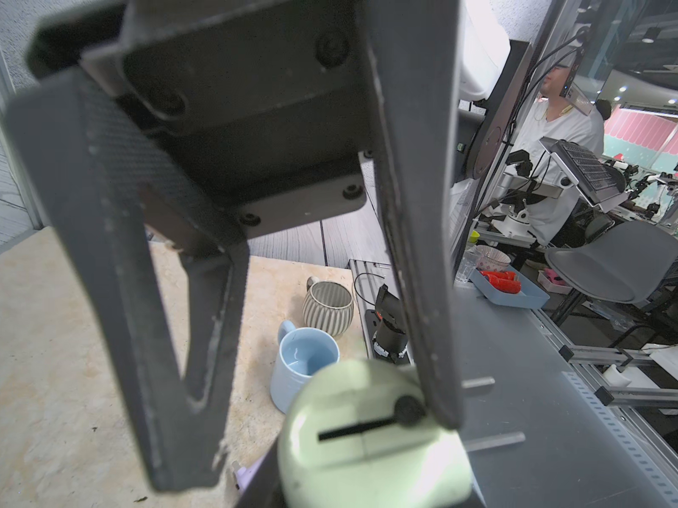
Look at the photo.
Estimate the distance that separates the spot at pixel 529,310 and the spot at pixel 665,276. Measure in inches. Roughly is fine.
It's about 32 in.
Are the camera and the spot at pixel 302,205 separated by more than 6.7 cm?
yes
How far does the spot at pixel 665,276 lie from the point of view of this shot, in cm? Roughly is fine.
It's about 109 cm away.
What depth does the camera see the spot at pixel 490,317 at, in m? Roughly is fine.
I'd estimate 0.73 m.
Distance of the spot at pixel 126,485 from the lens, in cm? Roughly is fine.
Somewhere near 31 cm.
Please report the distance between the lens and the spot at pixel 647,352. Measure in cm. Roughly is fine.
The depth is 71 cm.
